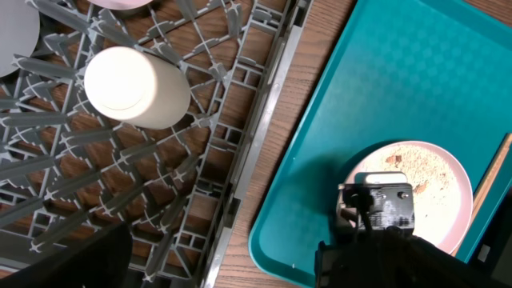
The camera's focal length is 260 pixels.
Operator: State whether the white cup appears left or right of the gripper.
Robot: Left
Operator: The white cup: how far above or below the gripper axis, as the wrist camera sees it? A rough figure will do.
Robot: Up: 25mm
Operator: Estimate how much forward motion is left before the fingertips come level with the white cup. A rough figure will do.
Robot: 125mm
